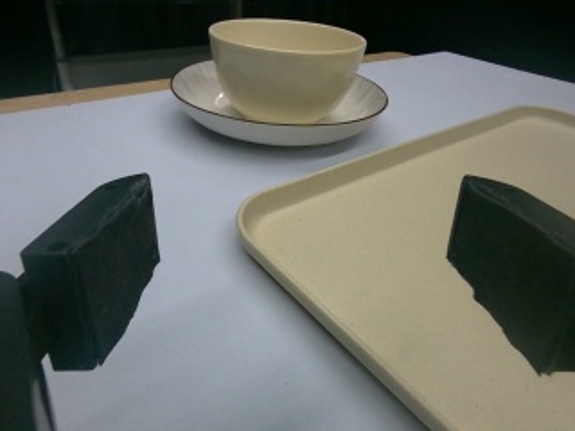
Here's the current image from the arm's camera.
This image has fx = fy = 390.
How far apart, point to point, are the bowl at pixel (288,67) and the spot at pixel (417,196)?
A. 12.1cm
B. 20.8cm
A.
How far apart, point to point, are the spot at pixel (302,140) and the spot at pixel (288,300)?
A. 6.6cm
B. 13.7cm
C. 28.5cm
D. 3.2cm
B.
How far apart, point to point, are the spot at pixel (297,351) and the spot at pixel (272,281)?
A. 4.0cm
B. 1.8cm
A.
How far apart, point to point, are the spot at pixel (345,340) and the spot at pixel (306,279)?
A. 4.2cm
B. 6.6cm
A.
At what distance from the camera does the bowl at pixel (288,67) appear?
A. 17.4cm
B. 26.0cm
B.
